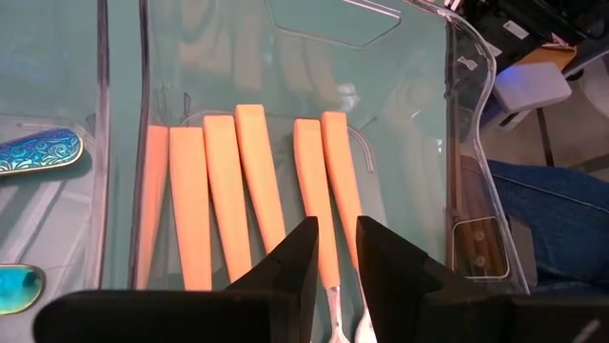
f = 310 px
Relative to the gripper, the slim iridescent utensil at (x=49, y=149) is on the left.
